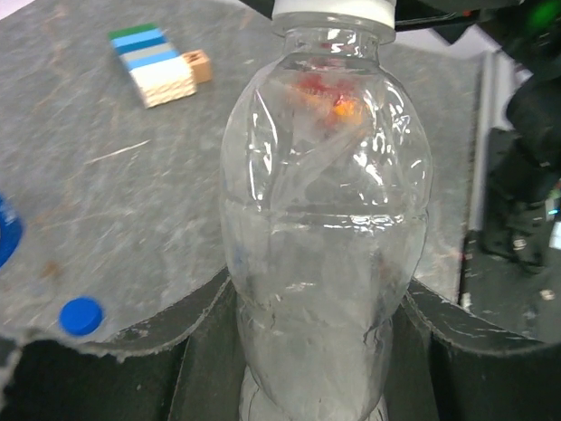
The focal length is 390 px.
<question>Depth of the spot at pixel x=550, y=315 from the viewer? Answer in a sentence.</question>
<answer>From the lens, the spot at pixel x=550, y=315 is about 0.335 m away.</answer>
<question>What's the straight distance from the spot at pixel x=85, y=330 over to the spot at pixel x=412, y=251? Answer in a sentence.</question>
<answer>The 3D distance between the spot at pixel x=85, y=330 and the spot at pixel x=412, y=251 comes to 0.312 m.</answer>
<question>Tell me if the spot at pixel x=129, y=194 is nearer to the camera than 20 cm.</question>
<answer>no</answer>
